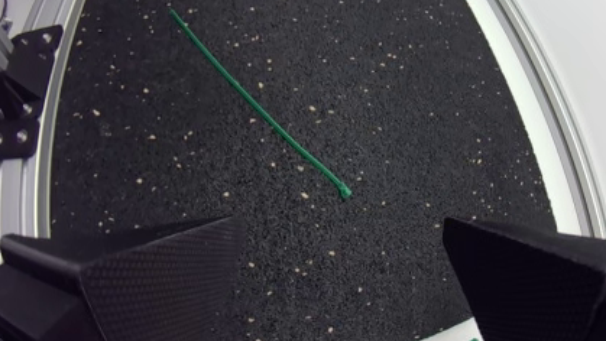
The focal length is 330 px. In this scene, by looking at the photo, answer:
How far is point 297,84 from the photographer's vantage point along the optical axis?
34.1 centimetres

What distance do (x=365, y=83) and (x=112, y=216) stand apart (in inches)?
11.82

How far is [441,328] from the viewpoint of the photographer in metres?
0.287

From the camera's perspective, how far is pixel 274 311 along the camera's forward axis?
271mm

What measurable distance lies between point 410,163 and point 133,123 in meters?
0.289

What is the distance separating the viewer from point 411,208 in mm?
321

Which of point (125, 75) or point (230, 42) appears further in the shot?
point (230, 42)

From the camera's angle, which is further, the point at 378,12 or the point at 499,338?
the point at 378,12

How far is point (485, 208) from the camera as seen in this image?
33.6 centimetres

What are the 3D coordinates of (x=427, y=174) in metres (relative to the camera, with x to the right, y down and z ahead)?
(0.133, 0.005, 0.336)

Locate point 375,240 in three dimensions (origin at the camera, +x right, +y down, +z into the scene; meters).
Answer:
(0.068, 0.068, 0.305)

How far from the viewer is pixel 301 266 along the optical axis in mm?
287

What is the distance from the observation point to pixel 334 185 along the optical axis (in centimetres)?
31.5

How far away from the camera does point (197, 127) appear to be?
1.012 ft

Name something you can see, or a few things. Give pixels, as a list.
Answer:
- tie [261, 111]

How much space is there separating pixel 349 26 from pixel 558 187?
0.389 m

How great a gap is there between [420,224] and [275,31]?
269 millimetres
